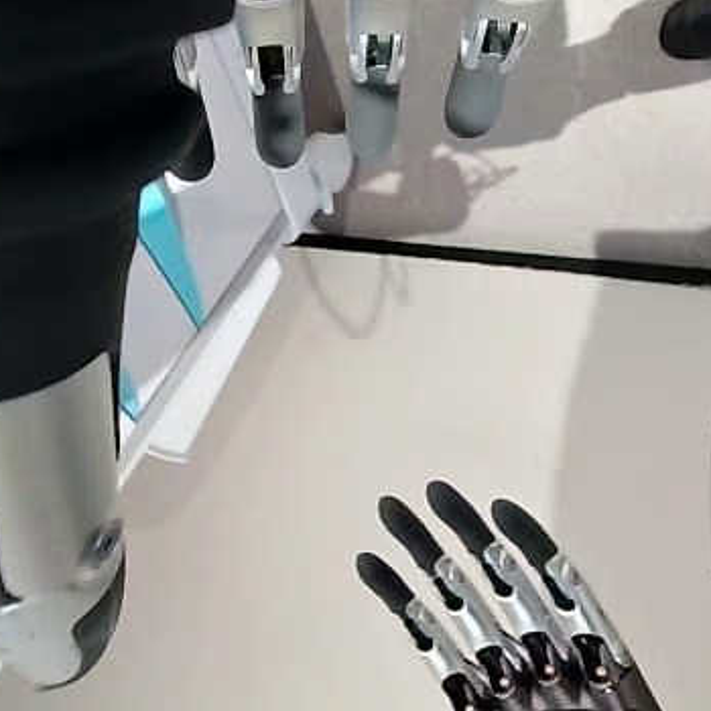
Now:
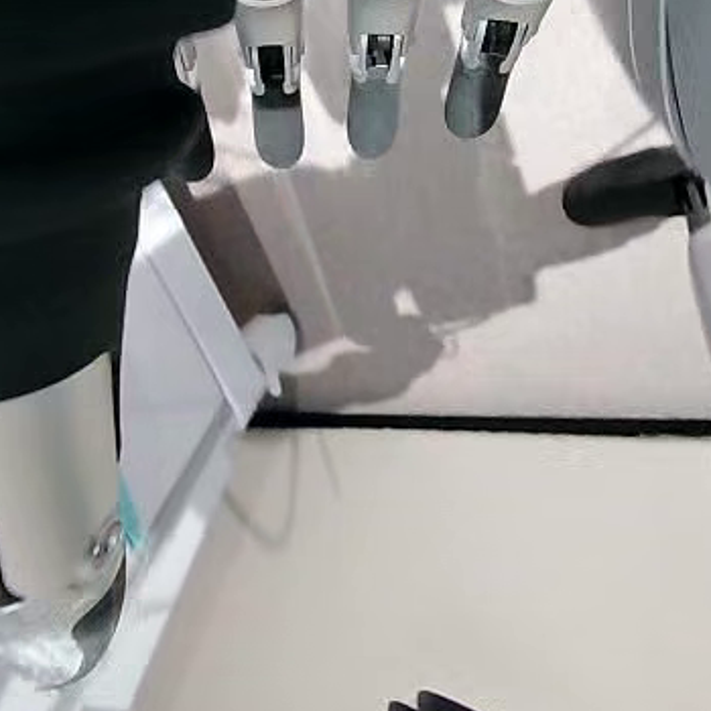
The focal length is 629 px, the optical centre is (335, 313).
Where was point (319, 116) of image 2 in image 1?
out of view
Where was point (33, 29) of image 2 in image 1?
on the gripper
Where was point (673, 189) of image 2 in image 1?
out of view
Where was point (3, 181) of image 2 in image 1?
on the gripper
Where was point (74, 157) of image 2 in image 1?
on the gripper
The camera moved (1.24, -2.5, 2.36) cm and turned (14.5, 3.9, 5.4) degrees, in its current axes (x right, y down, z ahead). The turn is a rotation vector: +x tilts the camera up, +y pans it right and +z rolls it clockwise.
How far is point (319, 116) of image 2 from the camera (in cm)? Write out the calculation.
Same point in image 1: out of view, so can't triangulate
Depth ≈ 78.2 cm
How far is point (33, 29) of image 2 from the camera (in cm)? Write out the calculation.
Same point in image 1: it moves with the camera, so can't triangulate
Depth ≈ 4.7 cm
